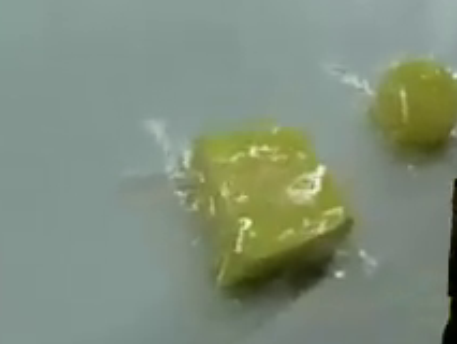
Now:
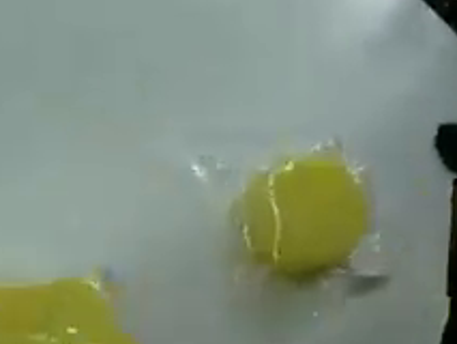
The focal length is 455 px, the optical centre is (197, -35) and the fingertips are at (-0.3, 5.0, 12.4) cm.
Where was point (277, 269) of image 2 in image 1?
[409, 139]
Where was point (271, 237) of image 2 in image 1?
[399, 112]
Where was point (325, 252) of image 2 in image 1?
[441, 119]
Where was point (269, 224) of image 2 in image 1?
[396, 105]
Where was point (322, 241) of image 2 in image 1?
[437, 108]
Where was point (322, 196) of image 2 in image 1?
[431, 81]
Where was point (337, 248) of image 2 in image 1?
[450, 117]
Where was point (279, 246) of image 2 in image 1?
[408, 115]
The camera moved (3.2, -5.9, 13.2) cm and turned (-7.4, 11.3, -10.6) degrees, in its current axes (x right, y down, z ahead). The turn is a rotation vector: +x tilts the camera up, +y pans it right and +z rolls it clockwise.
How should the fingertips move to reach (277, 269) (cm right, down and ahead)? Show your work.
In image 1: (409, 139)
Lens distortion: too large to triangulate
Depth ≈ 21.7 cm
Right of the camera ≈ 4.7 cm
Down from the camera ≈ 17.5 cm
Offset = (right, down, depth) - fingertips = (4.7, 17.5, 21.7) - (-0.3, 5.0, 12.4) = (5.0, 12.5, 9.3) cm
Would closing now pinch that exact spot? no
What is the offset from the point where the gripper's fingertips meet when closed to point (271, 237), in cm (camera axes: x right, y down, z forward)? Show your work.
In image 1: (399, 112)
Lens distortion: too large to triangulate
Depth ≈ 21.9 cm
Right of the camera ≈ 4.1 cm
Down from the camera ≈ 15.2 cm
Offset = (right, down, depth) - fingertips = (4.1, 15.2, 21.9) - (-0.3, 5.0, 12.4) = (4.4, 10.2, 9.5) cm
Would closing now pinch that exact spot? no
